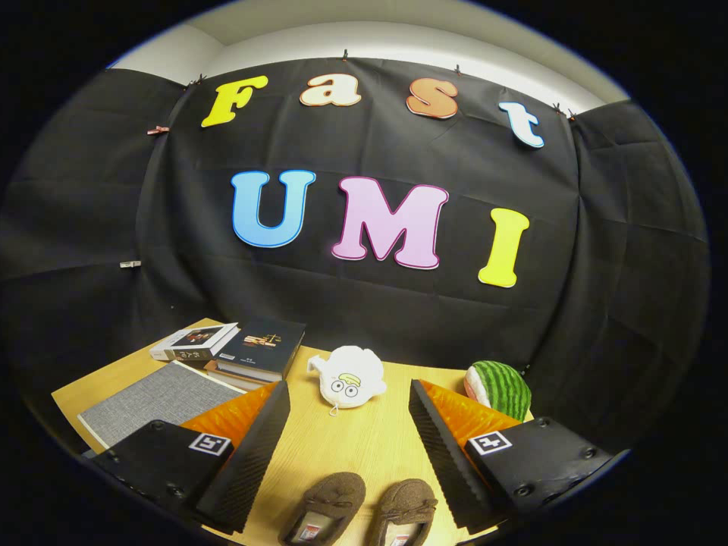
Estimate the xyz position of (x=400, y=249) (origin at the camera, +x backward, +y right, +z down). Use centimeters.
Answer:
(-81.8, 12.2, -8.9)

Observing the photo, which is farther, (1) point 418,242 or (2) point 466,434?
(1) point 418,242

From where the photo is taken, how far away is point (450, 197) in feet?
2.565

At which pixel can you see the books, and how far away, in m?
(242,349), 0.513 m

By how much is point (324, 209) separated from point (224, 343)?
0.571m

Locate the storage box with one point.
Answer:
[162,398]

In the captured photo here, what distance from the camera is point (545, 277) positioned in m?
0.801

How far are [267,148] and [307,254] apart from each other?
1.635ft

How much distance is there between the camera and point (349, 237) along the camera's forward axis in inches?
32.27

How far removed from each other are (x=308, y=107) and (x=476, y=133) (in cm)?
65.1

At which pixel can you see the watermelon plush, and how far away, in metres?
(500,387), 0.435 metres

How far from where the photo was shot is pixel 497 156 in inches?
29.26

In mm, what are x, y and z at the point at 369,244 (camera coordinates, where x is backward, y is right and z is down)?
(-823, 19, -109)

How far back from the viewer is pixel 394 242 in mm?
816

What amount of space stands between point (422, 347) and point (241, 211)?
2.907ft

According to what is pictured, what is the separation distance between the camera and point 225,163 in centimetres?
78.5

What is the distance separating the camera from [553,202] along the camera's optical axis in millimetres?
753

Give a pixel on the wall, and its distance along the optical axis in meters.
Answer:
(348, 288), 0.847 meters

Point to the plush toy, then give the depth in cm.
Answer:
(348, 377), 50.9 cm

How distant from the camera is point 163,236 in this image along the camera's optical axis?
2.664 feet

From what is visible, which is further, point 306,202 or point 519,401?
point 306,202

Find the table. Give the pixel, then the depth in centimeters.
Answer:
[348,444], 38.9 centimeters

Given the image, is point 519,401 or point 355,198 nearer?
point 519,401
